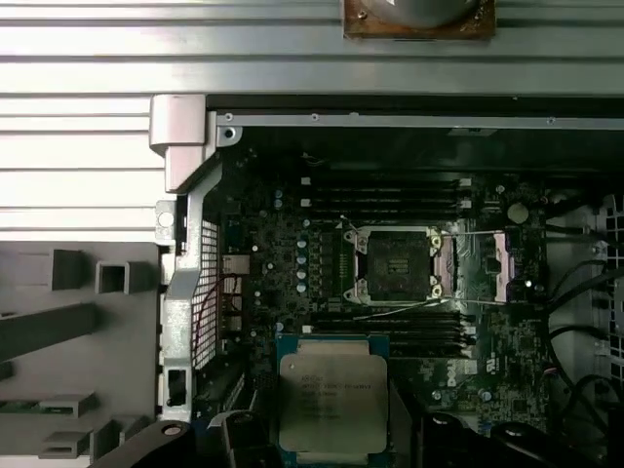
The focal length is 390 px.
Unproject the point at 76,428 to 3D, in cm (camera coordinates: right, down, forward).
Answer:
(-22.7, 18.5, 37.2)

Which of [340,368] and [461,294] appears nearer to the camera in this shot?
[340,368]

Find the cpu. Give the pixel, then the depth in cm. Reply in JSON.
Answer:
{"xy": [334, 398], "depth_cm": 15.1}

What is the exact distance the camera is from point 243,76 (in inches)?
15.77

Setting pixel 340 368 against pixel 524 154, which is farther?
pixel 524 154

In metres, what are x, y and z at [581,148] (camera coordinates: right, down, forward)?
(0.200, -0.066, 0.281)

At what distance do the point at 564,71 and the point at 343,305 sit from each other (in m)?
0.33

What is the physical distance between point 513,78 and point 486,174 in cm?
11.6

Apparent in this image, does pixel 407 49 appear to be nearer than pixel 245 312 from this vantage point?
No

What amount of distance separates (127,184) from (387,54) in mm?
302

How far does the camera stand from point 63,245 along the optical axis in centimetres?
38.8

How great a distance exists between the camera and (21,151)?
39.7 cm

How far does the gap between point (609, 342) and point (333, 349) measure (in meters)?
0.35

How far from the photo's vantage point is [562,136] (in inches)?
9.59

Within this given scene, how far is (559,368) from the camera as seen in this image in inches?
13.79

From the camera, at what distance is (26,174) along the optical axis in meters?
0.40

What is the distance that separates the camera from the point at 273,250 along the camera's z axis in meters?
0.37

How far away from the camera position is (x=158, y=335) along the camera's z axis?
1.258 feet
